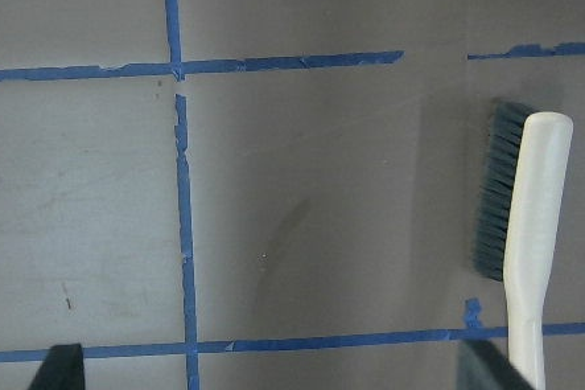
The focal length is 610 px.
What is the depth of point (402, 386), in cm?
53.0
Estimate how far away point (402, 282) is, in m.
0.520
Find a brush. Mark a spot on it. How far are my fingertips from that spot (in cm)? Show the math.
Where the fingertips would meet: pixel (266, 358), depth ≈ 16.0 cm
Brush: pixel (530, 142), depth ≈ 45.3 cm
Forward = object depth - fingertip depth = 45.3 - 16.0 = 29.3 cm
Right of the fingertips ≈ 21.8 cm
Down from the fingertips ≈ -5.5 cm
Straight-line distance = √(forward² + right² + down²) = √(29.3² + 21.8² + (-5.5)²) = 36.9 cm
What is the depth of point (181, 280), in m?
0.518
